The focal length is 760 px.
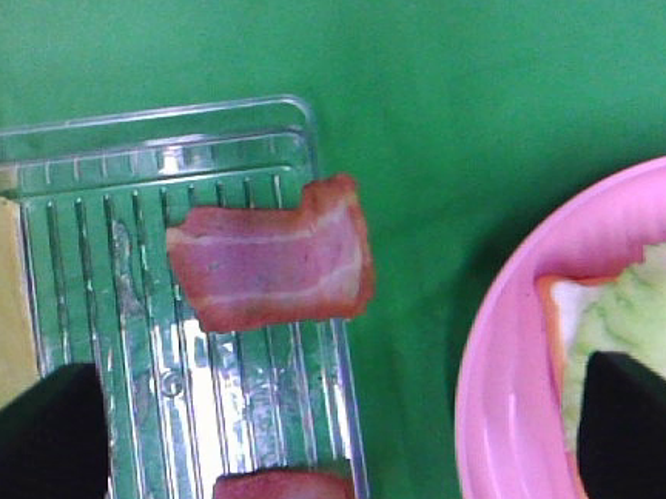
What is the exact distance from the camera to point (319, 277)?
25.5cm

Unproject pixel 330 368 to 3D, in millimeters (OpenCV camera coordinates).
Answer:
(-1, 47, 300)

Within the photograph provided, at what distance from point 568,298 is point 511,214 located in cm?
4.3

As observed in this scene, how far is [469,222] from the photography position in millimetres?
304

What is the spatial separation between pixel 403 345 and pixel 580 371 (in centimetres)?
6.7

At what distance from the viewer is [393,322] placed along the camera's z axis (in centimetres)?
30.2

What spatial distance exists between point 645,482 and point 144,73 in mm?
253

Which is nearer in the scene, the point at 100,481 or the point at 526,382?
the point at 100,481

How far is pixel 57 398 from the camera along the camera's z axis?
0.104 metres

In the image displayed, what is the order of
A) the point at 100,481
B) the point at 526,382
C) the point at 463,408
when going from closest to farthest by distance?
1. the point at 100,481
2. the point at 463,408
3. the point at 526,382

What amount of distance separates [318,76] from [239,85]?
3.2 cm

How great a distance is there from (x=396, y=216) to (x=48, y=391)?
0.689ft

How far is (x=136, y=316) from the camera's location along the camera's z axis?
299 millimetres

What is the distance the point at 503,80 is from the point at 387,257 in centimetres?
8.7

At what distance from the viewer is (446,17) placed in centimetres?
30.8

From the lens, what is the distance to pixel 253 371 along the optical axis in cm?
29.9

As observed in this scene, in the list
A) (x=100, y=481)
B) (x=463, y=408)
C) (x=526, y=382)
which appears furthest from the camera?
(x=526, y=382)

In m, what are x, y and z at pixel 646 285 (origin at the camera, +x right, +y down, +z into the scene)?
(0.113, 0.013, 0.276)

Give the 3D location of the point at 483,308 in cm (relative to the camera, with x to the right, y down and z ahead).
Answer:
(5.3, 2.1, 27.1)

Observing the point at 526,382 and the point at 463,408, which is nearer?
the point at 463,408

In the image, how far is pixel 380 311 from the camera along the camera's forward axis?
0.990 feet

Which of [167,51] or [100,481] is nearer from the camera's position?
[100,481]

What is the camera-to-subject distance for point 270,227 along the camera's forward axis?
11.63 inches
